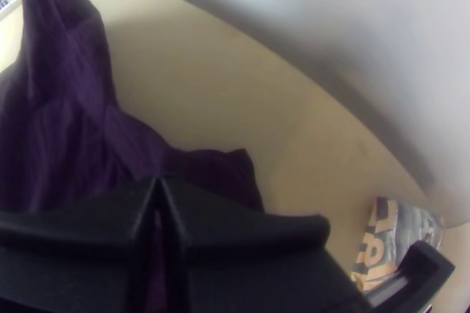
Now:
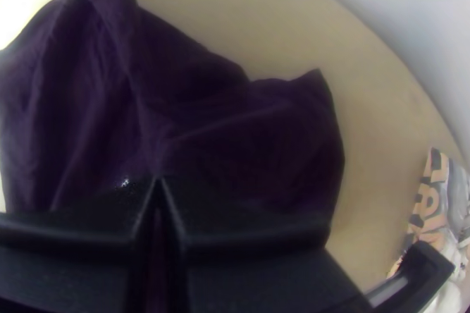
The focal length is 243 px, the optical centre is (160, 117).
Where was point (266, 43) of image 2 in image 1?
[194, 113]
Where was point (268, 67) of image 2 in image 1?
[195, 139]
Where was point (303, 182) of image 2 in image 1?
hidden
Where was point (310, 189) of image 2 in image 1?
hidden
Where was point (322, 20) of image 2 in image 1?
[257, 78]
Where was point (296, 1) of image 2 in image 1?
[231, 60]
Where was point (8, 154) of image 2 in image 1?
out of view
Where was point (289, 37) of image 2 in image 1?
[219, 103]
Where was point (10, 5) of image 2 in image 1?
out of view
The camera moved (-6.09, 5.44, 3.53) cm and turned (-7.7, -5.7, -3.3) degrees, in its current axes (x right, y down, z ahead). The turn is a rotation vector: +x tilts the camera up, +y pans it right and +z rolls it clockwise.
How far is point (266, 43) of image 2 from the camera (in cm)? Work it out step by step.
Same point in image 1: (194, 113)
Lens distortion: too large to triangulate
Estimated depth ≈ 30.0 cm
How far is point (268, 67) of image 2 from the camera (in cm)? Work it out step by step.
Same point in image 1: (195, 139)
Lens distortion: too large to triangulate
Estimated depth ≈ 28.7 cm
